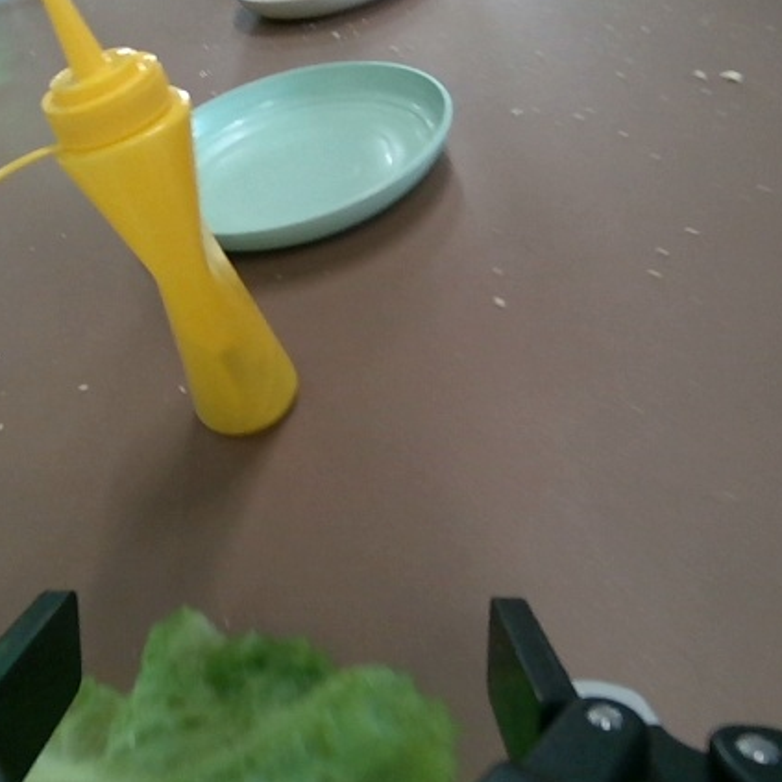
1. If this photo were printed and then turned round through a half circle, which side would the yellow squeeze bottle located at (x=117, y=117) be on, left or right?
right
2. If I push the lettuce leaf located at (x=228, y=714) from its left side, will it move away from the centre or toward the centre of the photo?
toward the centre
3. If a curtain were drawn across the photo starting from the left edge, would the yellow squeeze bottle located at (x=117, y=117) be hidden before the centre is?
yes
